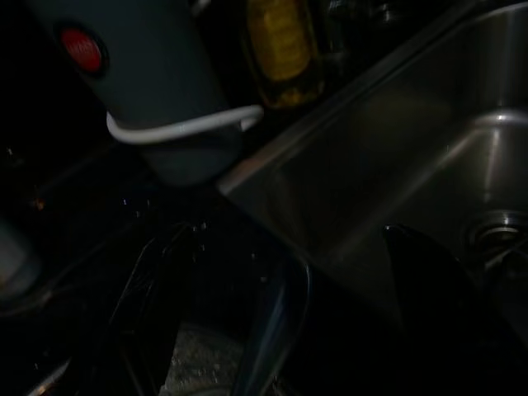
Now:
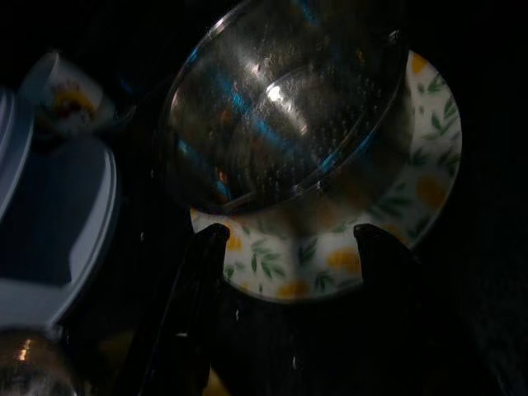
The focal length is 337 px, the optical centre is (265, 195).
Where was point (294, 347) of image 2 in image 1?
out of view
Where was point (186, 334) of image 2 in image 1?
on the gripper
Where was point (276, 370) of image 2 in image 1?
out of view
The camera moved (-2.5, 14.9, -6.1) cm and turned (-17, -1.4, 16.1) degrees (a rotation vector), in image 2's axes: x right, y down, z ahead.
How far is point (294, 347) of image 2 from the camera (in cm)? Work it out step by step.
Same point in image 1: out of view, so can't triangulate
Depth ~ 18.9 cm
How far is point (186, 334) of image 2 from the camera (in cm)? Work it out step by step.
Same point in image 1: it moves with the camera, so can't triangulate
Depth ~ 6.9 cm
